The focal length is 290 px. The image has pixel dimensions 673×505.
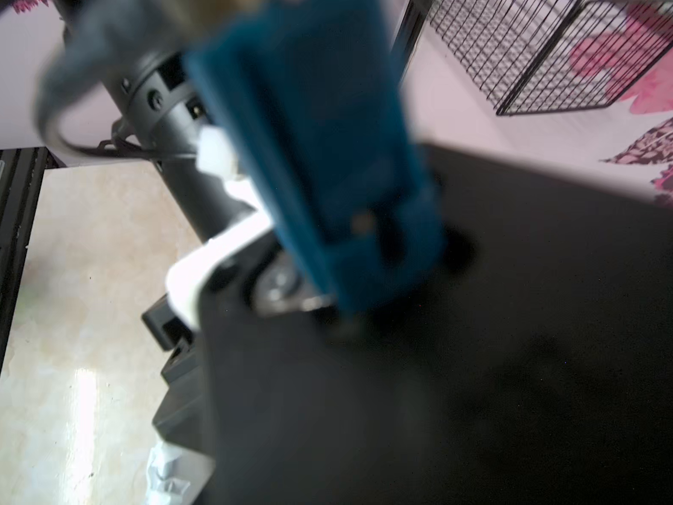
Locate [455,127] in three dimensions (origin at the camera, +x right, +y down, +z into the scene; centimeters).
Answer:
(21.5, -21.8, 55.8)

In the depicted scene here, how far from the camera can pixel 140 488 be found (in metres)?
0.327

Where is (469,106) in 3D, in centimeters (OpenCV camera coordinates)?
(22.6, -23.8, 52.4)

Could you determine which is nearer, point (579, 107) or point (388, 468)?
point (388, 468)

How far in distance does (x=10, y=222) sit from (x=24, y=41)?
266 millimetres

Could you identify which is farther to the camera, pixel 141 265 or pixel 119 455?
pixel 141 265

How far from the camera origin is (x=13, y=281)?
38.0cm

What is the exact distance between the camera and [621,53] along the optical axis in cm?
34.2

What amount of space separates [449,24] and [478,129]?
168 mm

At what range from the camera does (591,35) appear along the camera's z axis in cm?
35.4

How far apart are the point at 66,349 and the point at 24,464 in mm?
124

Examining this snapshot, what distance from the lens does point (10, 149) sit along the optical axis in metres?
0.468

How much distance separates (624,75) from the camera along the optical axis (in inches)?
13.76

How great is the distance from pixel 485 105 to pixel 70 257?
71.9cm

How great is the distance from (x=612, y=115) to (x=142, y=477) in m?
0.692

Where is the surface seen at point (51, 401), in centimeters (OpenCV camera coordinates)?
(-37.2, 18.2, 33.6)

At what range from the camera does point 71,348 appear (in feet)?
1.200

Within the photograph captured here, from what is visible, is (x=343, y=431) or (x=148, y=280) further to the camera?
(x=148, y=280)

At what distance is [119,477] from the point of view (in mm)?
325

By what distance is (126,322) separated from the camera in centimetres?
39.9

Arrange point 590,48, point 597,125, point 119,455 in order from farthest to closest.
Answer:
point 597,125
point 590,48
point 119,455

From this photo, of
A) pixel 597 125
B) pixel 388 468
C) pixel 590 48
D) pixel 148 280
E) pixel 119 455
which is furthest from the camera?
pixel 148 280

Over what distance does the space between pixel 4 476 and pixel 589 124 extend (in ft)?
2.651
